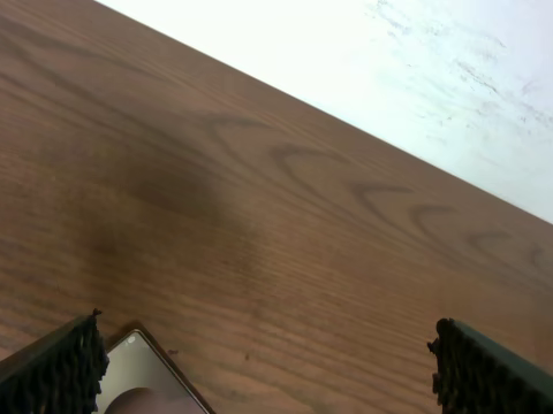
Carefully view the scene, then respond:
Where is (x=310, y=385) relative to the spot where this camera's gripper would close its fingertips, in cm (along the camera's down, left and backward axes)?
(12.5, -3.0, -23.5)

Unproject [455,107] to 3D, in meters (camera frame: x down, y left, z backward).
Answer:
(-0.126, -0.226, -0.469)

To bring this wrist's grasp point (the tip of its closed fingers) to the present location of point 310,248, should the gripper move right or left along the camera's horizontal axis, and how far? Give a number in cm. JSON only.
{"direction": "right", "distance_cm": 3.6}

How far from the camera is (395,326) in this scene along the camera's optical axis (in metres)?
0.401

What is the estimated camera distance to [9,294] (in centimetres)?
26.0

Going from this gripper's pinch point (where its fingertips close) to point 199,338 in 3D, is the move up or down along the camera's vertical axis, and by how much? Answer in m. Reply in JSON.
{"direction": "down", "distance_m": 0.074}

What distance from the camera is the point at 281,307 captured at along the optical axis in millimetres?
350

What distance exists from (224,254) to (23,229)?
0.522ft

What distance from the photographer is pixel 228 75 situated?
449 millimetres

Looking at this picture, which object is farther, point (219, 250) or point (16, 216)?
point (219, 250)

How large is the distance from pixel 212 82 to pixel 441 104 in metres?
0.284

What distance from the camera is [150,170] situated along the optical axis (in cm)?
35.0

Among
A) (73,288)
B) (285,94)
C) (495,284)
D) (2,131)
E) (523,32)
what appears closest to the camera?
(73,288)

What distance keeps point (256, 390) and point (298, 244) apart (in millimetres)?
145

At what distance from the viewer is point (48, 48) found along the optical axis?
357 millimetres

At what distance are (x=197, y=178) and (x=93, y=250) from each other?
0.381 feet

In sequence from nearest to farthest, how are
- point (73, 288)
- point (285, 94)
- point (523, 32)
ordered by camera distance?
point (73, 288), point (523, 32), point (285, 94)

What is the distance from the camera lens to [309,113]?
1.594 feet

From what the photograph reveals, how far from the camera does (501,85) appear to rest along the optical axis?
434 mm

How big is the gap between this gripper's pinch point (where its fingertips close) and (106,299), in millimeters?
234

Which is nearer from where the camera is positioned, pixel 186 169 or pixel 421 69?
pixel 186 169

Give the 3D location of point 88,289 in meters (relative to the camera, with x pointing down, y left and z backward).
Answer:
(0.062, 0.143, -0.284)

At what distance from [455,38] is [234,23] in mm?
238

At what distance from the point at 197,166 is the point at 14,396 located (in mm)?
321

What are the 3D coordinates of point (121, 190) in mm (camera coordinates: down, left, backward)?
(-15, 136, -329)

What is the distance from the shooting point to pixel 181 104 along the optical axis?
399mm

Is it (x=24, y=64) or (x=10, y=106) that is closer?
(x=10, y=106)
